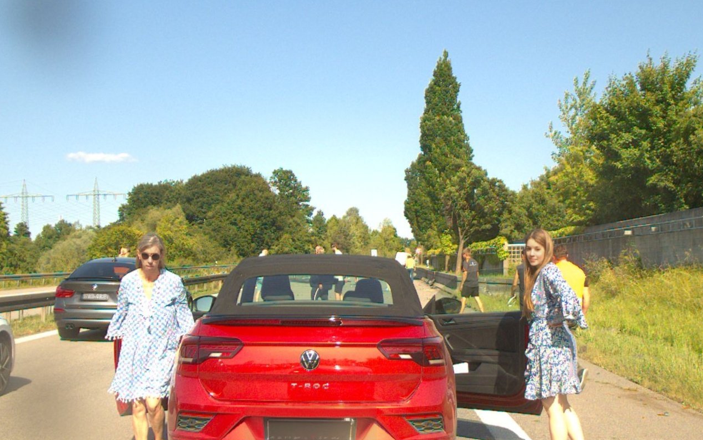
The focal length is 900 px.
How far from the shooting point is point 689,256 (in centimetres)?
2325

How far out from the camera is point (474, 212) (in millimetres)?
51689

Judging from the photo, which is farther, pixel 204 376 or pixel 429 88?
pixel 429 88

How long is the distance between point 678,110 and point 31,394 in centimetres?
2286

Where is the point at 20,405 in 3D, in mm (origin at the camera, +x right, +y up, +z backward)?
(-3479, -1854, -9455)

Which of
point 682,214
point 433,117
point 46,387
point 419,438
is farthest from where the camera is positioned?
point 433,117

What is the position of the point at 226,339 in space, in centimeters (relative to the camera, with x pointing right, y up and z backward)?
(-72, -66, -520)

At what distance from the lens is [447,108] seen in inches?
2496

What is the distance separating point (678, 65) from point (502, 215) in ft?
77.3

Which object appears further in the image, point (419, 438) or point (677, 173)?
point (677, 173)

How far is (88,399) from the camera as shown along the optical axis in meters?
9.73

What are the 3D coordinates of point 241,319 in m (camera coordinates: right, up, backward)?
(-0.63, -0.54, -5.14)

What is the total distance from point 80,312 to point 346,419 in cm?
1194

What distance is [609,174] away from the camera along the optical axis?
2996 cm

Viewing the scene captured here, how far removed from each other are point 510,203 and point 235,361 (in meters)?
47.6

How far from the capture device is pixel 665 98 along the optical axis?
2806 cm

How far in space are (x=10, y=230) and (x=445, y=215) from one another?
3629 cm

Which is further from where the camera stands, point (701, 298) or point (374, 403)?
point (701, 298)

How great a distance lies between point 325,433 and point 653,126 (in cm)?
2459

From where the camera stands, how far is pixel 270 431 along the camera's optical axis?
5.03 meters

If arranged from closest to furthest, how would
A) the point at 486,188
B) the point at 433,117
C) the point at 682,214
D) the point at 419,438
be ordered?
the point at 419,438
the point at 682,214
the point at 486,188
the point at 433,117

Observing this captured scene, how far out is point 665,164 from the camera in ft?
95.9

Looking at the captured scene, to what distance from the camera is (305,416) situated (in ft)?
16.4
